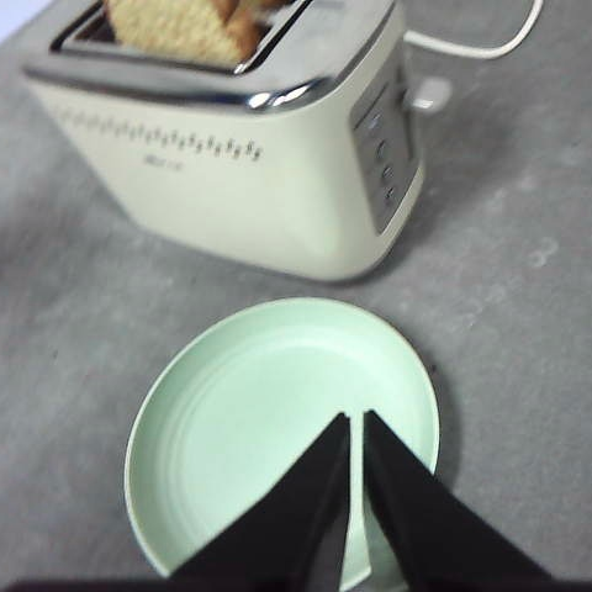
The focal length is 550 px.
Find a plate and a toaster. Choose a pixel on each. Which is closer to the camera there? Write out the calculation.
Plate: at (243, 400), depth ≈ 39.0 cm
Toaster: at (276, 160), depth ≈ 32.2 cm
Compare the depths: 32.2 < 39.0
Closer: toaster
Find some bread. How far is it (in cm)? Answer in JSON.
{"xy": [211, 31], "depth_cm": 32.6}
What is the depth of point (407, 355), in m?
0.365
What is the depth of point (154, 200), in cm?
42.4
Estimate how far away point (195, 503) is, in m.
0.355
